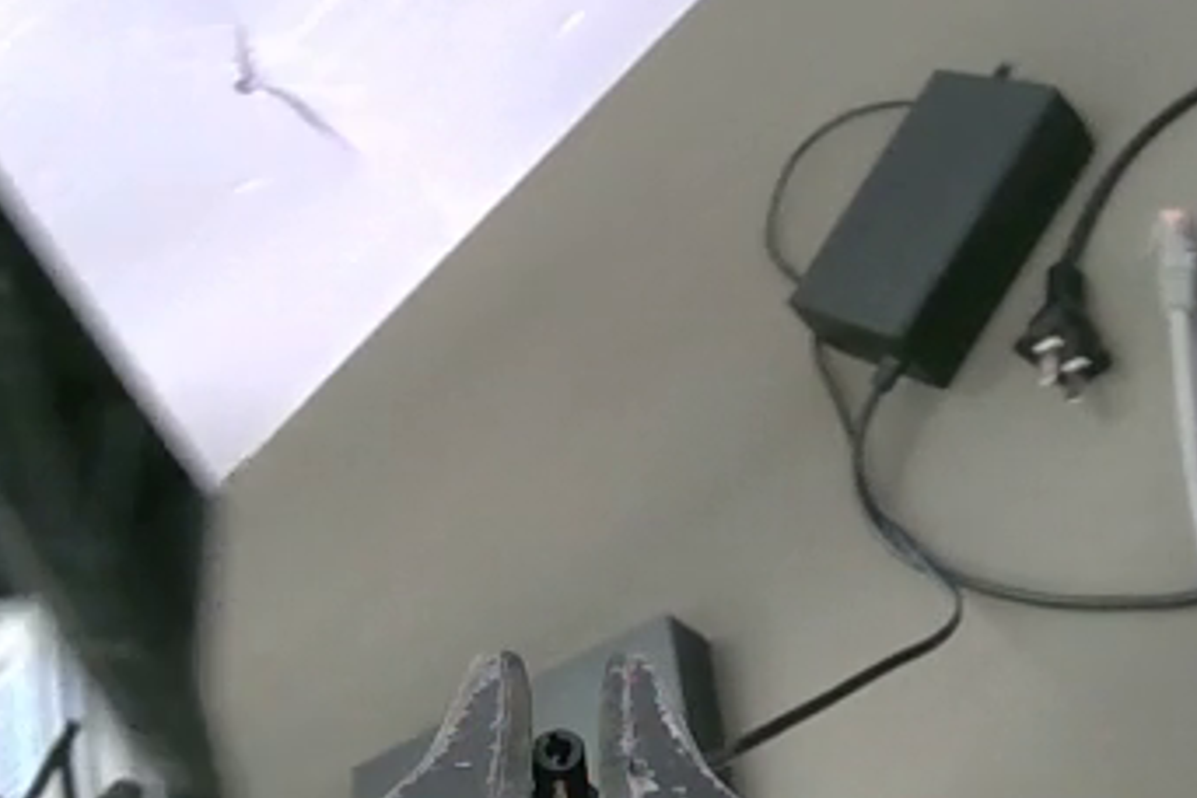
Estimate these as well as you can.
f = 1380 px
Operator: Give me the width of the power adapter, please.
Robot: ~6.5 centimetres.
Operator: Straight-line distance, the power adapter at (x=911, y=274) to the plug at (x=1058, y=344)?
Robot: ~5.7 centimetres.
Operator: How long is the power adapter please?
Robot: ~11.0 centimetres.
